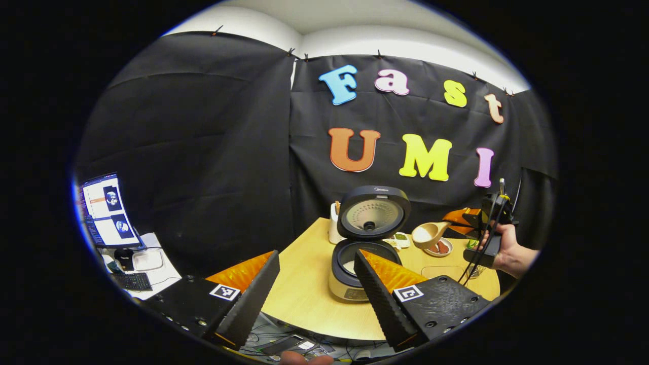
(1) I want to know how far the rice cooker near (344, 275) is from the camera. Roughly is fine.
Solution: 37 cm.
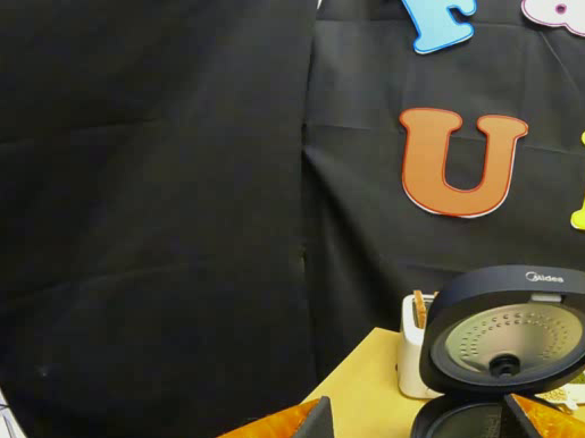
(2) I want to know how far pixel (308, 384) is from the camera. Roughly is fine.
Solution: 109 cm.
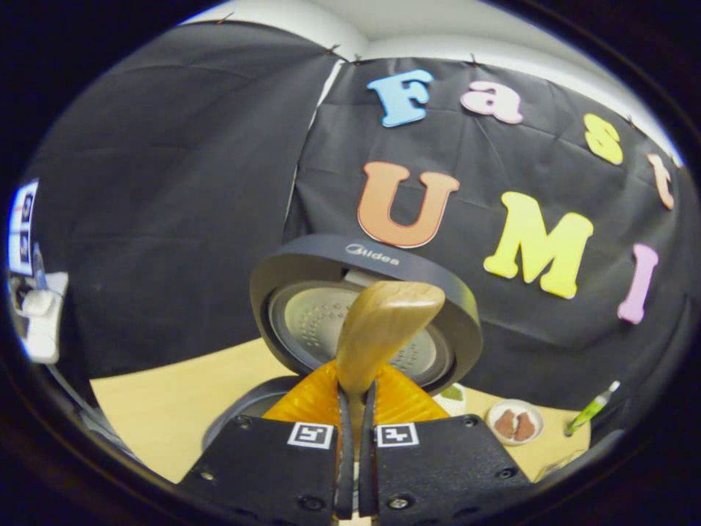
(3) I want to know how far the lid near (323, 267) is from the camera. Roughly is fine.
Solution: 15 cm.
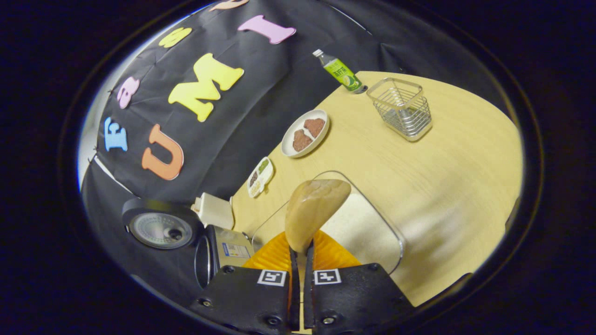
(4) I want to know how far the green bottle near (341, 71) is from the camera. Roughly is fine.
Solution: 34 cm.
